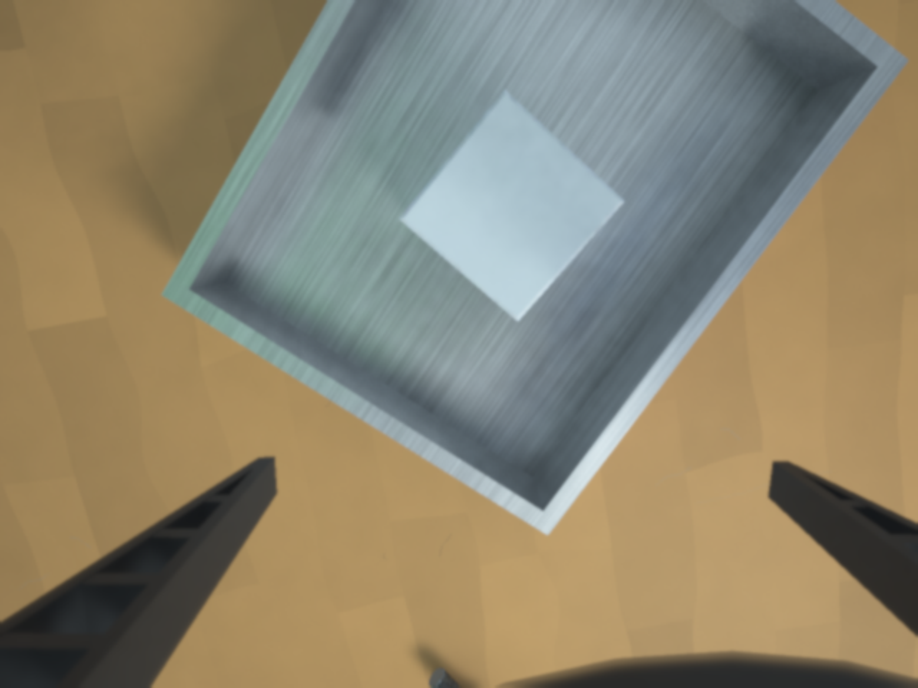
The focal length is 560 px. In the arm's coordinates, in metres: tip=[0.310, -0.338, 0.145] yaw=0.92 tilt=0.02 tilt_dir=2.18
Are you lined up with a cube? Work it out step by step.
Cube: at (511, 207)
Where the gripper would land: (499, 389)
Error right in the picture ≈ -0.002 m
Error up in the picture ≈ 0.060 m
Picture right, in the arm's axes = (cos(yaw), sin(yaw)) = (cos(0.92), sin(0.92)) = (0.606, 0.796)
Picture up, in the arm's axes = (-sin(yaw), cos(yaw)) = (-0.796, 0.606)
Move = error right × picture right + error up × picture up = -0.002 × (0.606, 0.796) + 0.060 × (-0.796, 0.606) = (-0.049, 0.035) m
Goal = tip + move = (0.310, -0.338) + (-0.049, 0.035) = (0.261, -0.303) m
Distance to move = √((-0.049)² + 0.035²) = 0.060 m
Lined up (within 0.02 m)? 0.060 ≥ 0.02, so no
